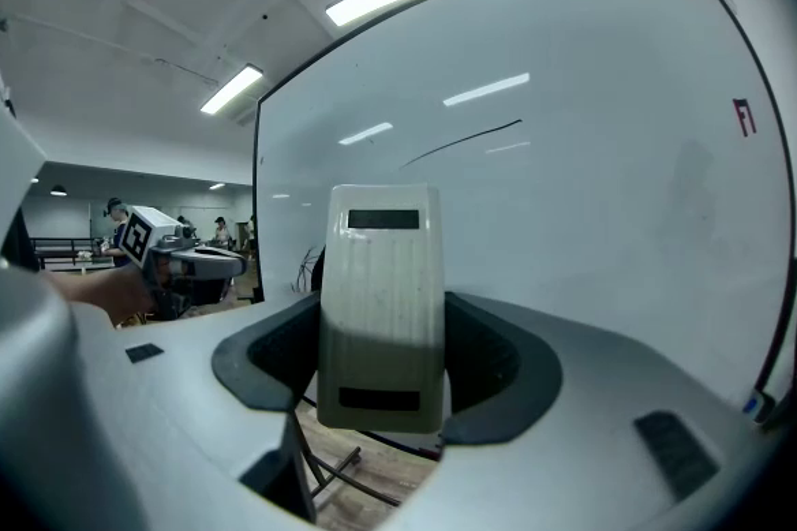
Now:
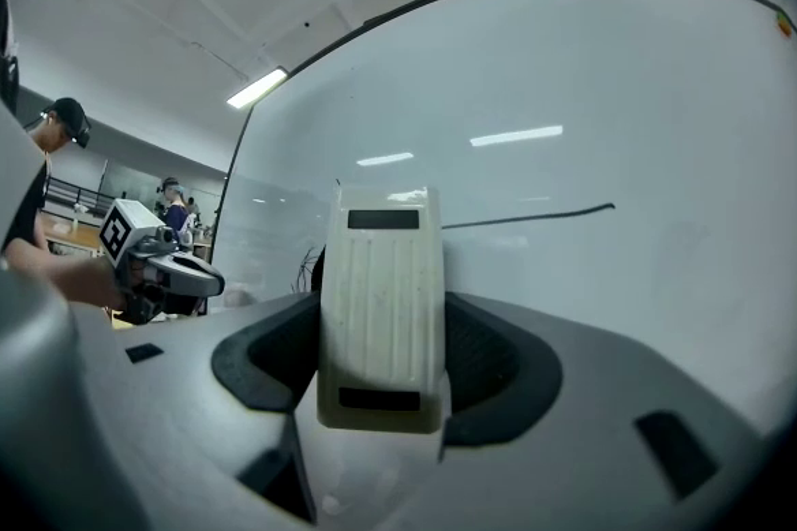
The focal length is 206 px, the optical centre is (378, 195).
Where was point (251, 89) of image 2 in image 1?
[223, 93]
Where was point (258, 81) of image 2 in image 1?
[229, 83]
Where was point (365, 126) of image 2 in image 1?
[387, 104]
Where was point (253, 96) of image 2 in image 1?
[226, 99]
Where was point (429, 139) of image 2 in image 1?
[431, 106]
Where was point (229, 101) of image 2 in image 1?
[203, 109]
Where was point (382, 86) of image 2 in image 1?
[392, 77]
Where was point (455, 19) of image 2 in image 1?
[430, 25]
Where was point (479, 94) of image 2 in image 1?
[454, 77]
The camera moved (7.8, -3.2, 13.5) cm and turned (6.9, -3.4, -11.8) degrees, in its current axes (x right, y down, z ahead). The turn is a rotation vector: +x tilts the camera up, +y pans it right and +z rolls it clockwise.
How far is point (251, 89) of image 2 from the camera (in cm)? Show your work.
In image 1: (223, 93)
Lens distortion: too large to triangulate
Depth by eye ≈ 201.8 cm
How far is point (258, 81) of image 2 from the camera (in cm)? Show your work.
In image 1: (229, 83)
Lens distortion: too large to triangulate
Depth by eye ≈ 190.2 cm
